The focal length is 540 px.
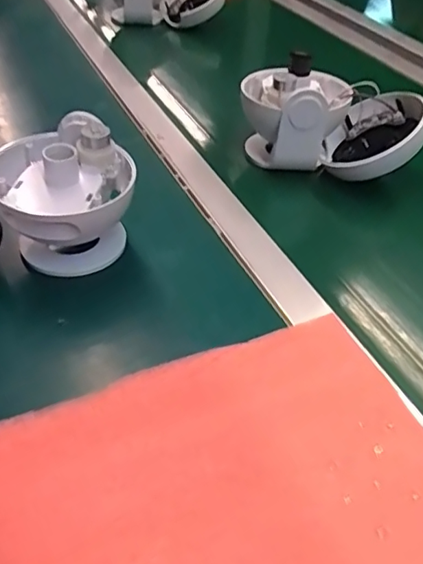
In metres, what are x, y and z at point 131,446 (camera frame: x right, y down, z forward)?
(-0.049, 0.100, 0.322)

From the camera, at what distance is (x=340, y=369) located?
1.233 ft

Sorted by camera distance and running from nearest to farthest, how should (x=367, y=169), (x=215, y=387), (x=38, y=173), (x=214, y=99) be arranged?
1. (x=215, y=387)
2. (x=38, y=173)
3. (x=367, y=169)
4. (x=214, y=99)

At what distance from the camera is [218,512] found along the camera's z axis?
0.988ft

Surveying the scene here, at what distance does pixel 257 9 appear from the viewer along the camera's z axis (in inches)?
44.79

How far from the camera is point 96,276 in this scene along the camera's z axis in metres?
0.458

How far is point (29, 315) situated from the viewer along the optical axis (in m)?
0.433

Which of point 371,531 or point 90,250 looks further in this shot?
point 90,250

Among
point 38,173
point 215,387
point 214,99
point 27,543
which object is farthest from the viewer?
point 214,99

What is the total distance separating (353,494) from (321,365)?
0.305 ft

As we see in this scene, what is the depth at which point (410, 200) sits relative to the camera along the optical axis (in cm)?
61.2

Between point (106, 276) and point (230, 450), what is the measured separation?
7.91 inches

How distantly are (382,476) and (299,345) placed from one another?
10.5 centimetres

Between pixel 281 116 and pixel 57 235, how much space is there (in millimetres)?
263

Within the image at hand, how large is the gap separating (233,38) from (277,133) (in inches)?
19.06

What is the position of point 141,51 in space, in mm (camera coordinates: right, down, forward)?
(-121, -399, 946)

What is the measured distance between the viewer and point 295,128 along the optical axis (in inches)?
21.28

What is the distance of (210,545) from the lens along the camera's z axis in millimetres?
287

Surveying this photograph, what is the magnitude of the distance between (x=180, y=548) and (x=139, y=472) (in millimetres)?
49

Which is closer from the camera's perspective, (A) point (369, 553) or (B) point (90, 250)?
(A) point (369, 553)

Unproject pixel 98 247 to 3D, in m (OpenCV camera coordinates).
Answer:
(-0.098, -0.030, 0.468)

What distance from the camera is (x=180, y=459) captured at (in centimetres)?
32.0

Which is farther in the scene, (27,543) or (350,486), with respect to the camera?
(350,486)
